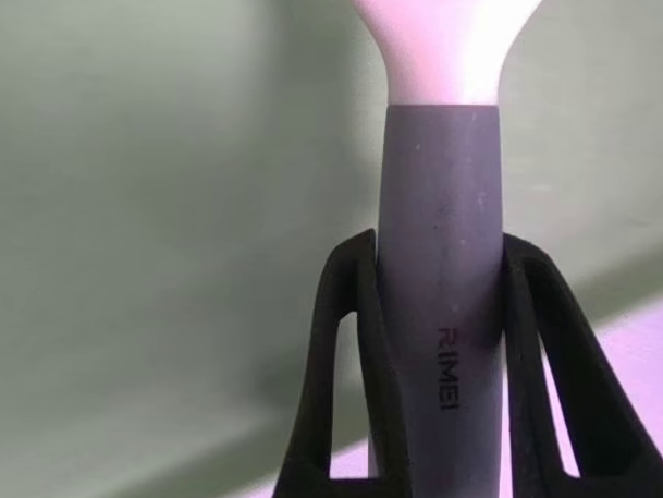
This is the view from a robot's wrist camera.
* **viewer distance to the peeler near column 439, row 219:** 11 cm
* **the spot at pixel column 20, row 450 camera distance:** 16 cm
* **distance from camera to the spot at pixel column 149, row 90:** 14 cm
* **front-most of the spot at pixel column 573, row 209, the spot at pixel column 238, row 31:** the spot at pixel column 238, row 31
